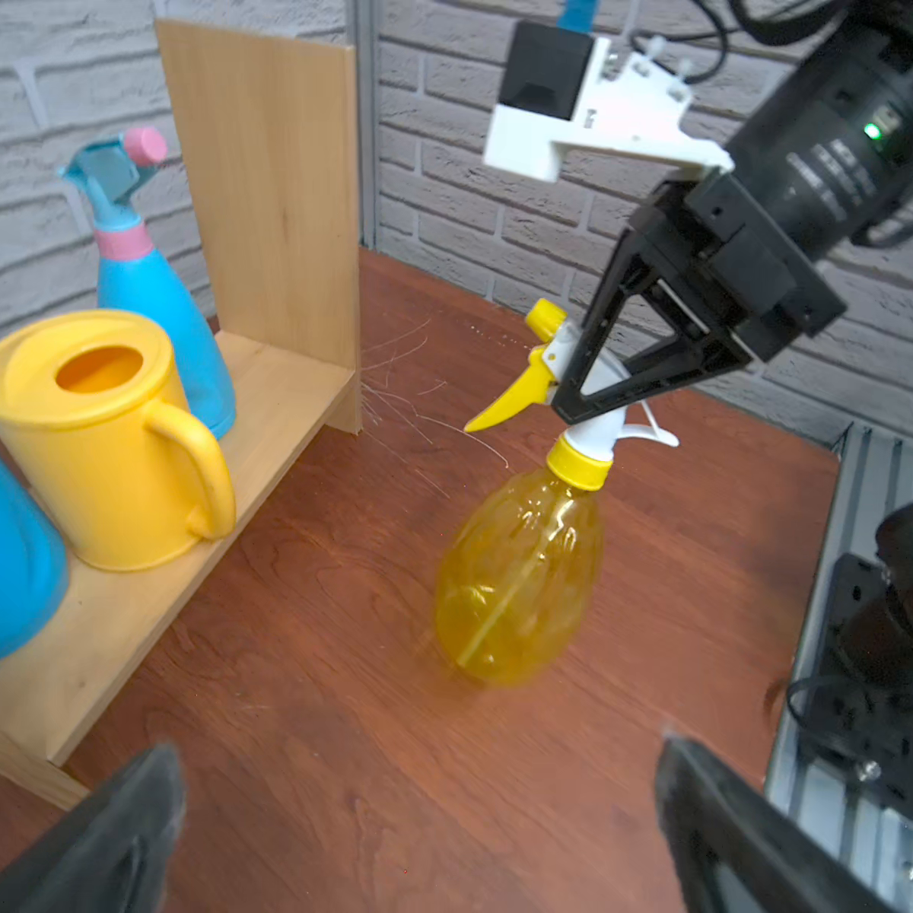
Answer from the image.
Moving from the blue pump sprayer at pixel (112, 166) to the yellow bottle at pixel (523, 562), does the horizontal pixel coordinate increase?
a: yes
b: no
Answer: a: yes
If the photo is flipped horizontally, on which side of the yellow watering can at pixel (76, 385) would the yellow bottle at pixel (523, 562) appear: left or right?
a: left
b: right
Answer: a: left
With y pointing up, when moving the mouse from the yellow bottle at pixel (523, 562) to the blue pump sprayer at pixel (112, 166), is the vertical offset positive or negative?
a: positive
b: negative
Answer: a: positive
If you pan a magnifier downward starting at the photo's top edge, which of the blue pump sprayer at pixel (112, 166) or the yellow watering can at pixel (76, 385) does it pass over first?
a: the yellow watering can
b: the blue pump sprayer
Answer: b: the blue pump sprayer
